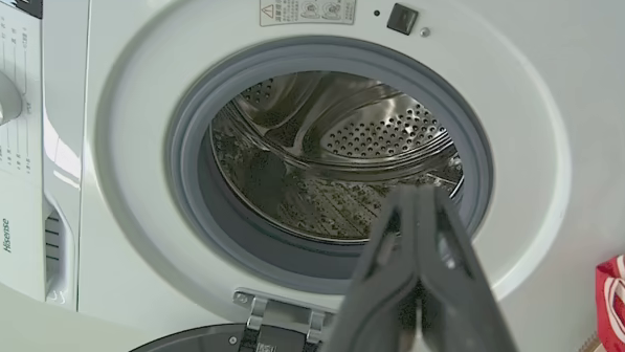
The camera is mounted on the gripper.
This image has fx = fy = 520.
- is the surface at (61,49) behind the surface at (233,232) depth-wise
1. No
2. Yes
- 1
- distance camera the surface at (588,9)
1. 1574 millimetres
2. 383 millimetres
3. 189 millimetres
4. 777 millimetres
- 2
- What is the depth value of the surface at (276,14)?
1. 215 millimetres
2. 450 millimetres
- 2
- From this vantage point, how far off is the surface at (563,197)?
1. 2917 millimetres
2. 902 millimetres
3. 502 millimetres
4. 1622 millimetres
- 3
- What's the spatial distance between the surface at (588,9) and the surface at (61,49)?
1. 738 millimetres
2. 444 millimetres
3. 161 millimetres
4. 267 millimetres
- 2
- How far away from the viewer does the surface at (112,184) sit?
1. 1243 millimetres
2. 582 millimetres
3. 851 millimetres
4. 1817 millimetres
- 2
